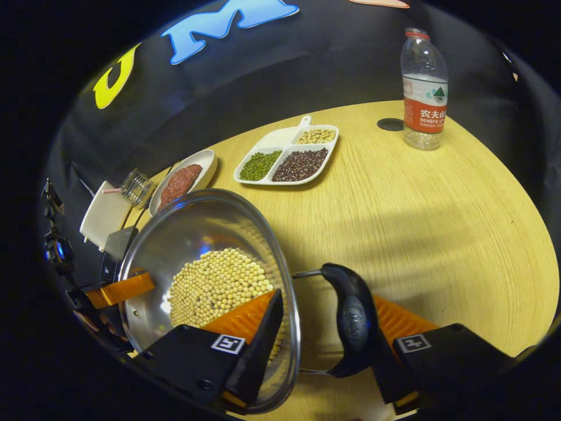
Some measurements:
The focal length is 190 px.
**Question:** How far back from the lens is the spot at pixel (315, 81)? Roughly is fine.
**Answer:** 34 cm

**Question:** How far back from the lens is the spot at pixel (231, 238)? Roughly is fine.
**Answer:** 20 cm

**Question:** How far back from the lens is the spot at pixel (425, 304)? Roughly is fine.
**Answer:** 10 cm

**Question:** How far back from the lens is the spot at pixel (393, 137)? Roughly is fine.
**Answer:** 24 cm

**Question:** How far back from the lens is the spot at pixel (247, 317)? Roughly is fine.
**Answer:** 10 cm

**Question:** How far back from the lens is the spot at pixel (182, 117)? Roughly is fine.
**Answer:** 44 cm

